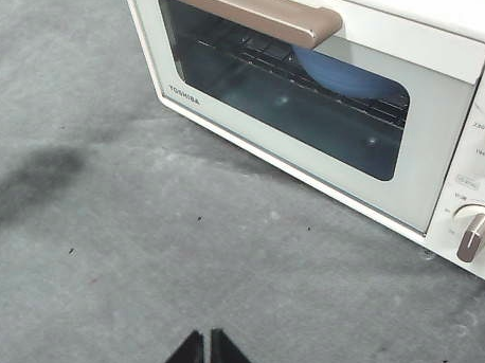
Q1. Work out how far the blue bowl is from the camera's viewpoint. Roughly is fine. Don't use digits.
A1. twelve inches

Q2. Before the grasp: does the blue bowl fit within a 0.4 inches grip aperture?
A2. no

